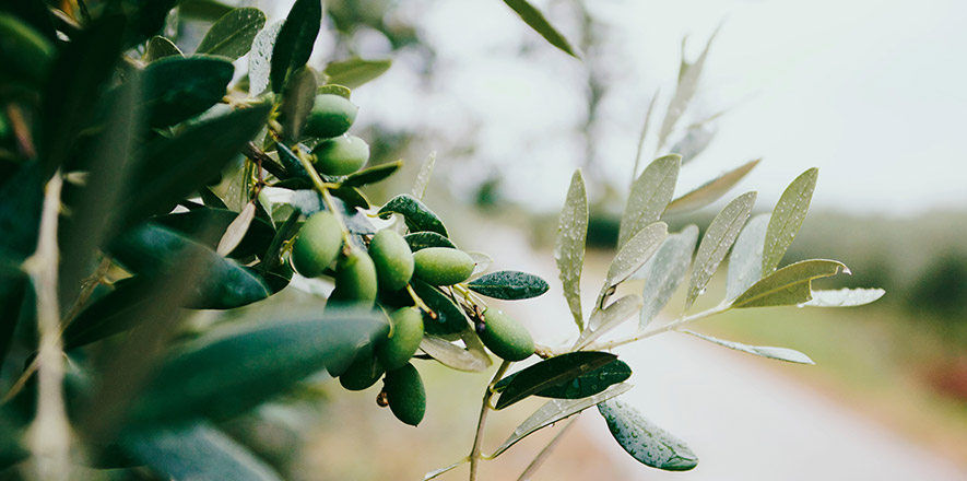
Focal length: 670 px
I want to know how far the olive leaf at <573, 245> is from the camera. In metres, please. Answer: 0.234 metres.
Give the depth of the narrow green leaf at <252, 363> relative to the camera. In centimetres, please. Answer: 11.3 centimetres.
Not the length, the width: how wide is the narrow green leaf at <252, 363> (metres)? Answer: 0.014 metres.
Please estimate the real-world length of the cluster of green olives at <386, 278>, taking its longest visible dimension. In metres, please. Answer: 0.095 metres.
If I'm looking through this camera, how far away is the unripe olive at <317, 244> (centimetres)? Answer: 18.2 centimetres.
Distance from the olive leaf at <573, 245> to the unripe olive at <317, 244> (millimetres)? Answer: 92 millimetres.
